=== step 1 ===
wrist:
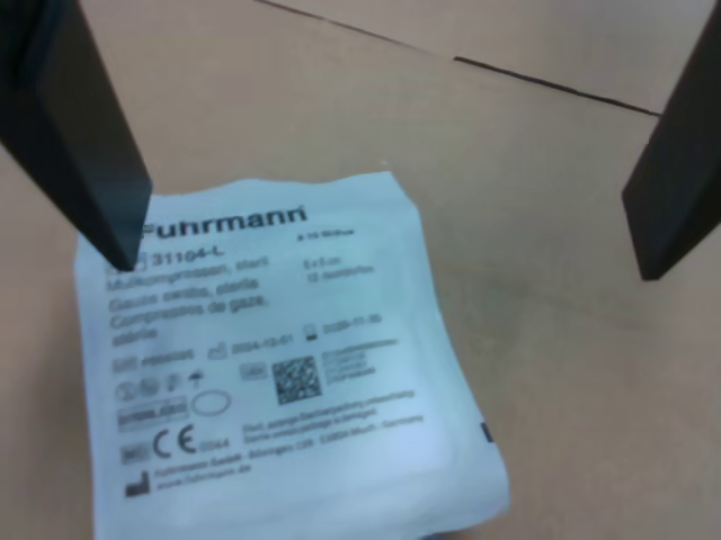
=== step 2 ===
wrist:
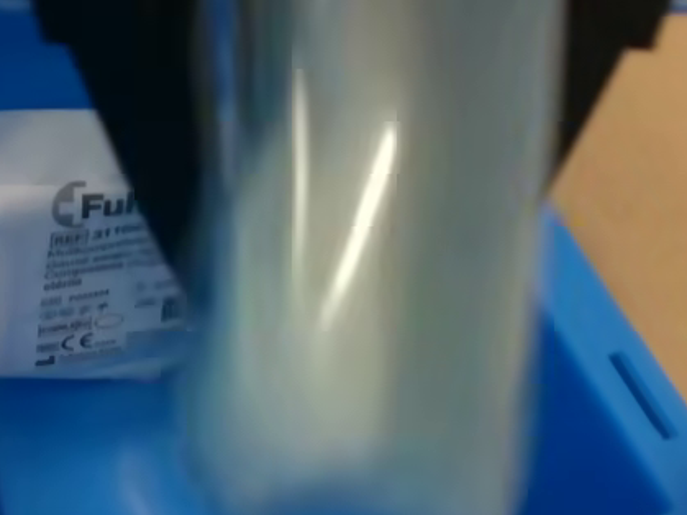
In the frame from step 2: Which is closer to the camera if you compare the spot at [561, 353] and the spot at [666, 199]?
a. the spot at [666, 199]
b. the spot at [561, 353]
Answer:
b. the spot at [561, 353]
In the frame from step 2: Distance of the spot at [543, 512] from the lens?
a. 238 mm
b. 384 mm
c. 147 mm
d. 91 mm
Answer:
a. 238 mm
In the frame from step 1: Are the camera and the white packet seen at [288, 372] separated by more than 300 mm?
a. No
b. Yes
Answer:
a. No
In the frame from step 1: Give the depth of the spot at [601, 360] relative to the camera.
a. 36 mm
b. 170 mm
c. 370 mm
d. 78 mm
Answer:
b. 170 mm
